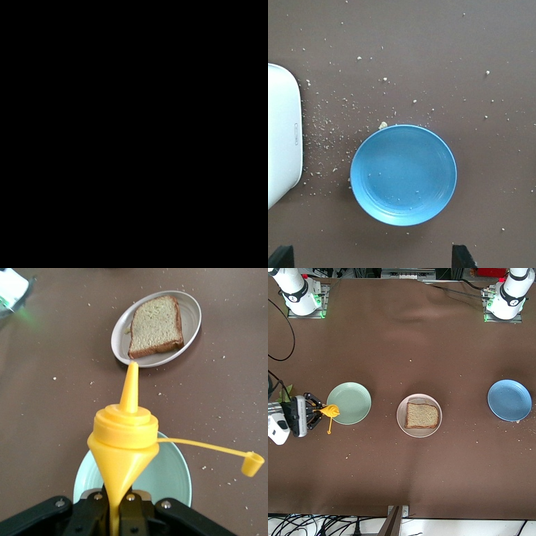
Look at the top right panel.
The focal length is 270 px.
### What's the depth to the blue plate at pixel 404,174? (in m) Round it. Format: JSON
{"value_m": 0.52}

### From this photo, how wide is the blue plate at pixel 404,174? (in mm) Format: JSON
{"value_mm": 197}

